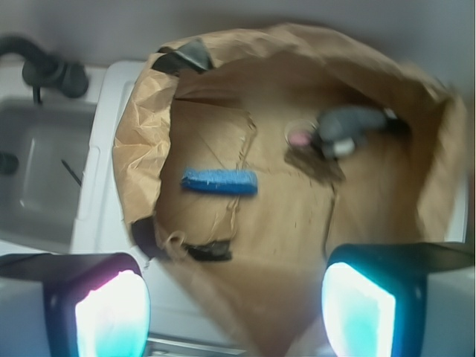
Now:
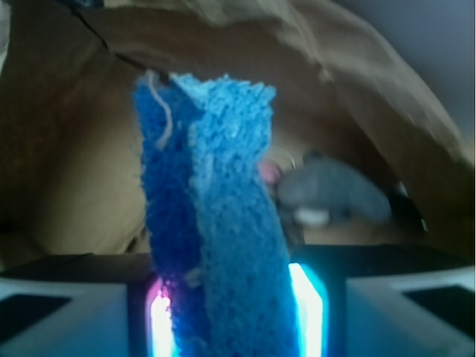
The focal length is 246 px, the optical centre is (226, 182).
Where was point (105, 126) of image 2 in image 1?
[188, 146]
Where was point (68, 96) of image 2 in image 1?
hidden
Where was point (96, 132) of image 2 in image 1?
[184, 152]
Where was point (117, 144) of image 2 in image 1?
[201, 154]
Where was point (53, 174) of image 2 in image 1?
[165, 189]
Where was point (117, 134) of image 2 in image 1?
[199, 148]
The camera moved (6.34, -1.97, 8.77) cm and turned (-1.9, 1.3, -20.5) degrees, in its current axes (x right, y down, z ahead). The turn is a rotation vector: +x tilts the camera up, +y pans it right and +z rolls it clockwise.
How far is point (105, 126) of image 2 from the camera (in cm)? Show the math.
Match in image 1: (188, 146)
Lens distortion: small
Without the rotation = (188, 146) rotated by (1.9, -1.3, 20.5) degrees = (199, 126)
Disparity in x = 199 − 105 = 94 px
Pixels from centre = 199 − 226 = -27 px
Depth = (focal length × move right − pixels from centre × move ahead) / disparity = (246 × 6.34 − (-27) × 8.77) / 94 = (1559.64 − (-236.79)) / 94 = 1796.43 / 94 = 19.1 cm
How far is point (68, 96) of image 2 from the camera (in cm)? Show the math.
Match in image 1: hidden, so can't triangulate
Depth ≈ 18.2 cm
